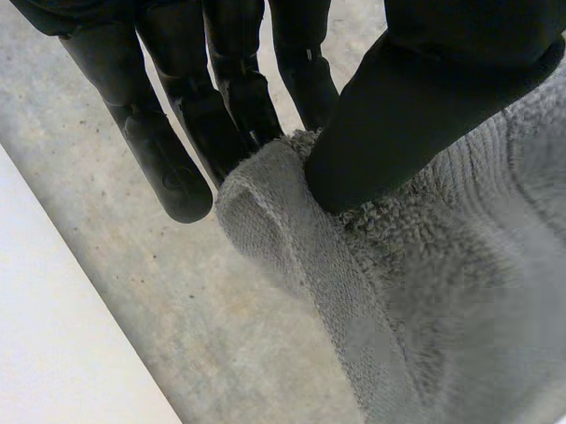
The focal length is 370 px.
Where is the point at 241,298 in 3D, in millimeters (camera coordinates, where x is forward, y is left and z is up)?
(583, 67, -139)

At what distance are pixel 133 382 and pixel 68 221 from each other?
304 millimetres

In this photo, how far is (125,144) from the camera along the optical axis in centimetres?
65.8

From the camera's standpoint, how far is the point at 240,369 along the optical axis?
0.564m

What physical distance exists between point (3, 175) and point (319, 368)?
623 millimetres

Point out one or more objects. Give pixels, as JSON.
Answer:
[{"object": "towel", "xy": [434, 298]}]

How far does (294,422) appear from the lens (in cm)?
54.1

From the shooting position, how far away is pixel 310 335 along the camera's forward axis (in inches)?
22.06

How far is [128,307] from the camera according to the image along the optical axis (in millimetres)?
603

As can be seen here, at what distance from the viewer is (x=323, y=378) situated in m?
0.547

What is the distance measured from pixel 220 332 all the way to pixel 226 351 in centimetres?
3.1

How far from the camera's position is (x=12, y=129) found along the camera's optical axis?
692mm

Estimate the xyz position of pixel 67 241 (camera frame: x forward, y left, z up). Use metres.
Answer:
(0.634, 0.374, -0.052)

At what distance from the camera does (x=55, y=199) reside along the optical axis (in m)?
0.654

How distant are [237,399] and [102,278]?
0.300m
